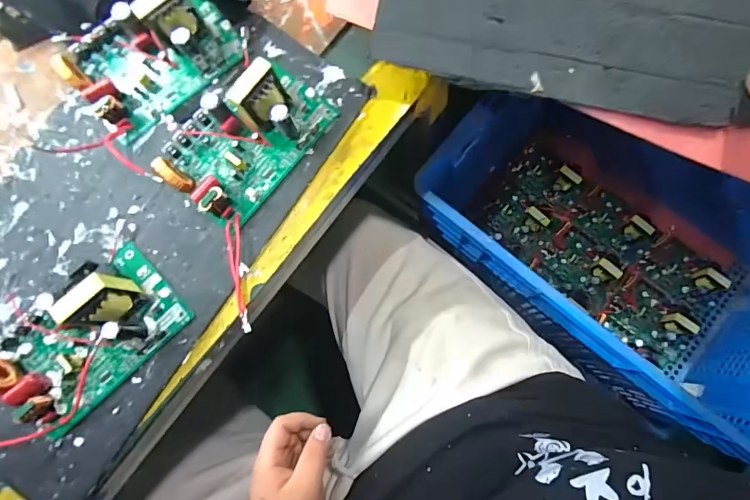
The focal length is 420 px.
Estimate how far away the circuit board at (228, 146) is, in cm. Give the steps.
Edge pixels: (304, 83), (195, 206)
True size ~ 14.4 cm
Apparent size = sqrt((304 - 195)**2 + (206 - 83)**2) = 164 px
Distance = focal length * true size / apparent size = 420 * 14.4 / 164 = 36.9 cm
